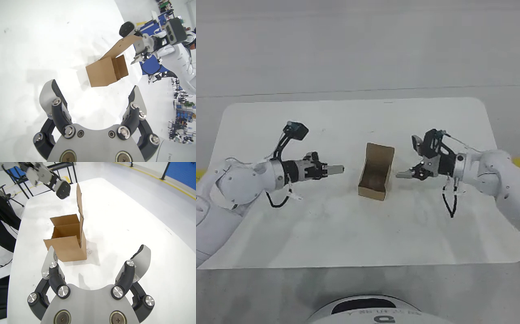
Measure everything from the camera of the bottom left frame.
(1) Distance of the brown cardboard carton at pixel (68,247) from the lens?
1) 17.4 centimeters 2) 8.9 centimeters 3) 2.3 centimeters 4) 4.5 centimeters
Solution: 1
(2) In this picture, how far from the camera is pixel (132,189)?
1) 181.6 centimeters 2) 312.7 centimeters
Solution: 1
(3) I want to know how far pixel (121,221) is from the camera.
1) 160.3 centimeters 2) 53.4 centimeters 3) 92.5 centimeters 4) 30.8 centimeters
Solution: 4
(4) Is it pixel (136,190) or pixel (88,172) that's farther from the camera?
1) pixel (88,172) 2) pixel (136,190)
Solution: 1
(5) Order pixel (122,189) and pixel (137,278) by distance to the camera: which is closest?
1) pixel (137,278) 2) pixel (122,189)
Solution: 1
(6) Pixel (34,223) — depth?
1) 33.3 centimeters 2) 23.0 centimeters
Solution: 1
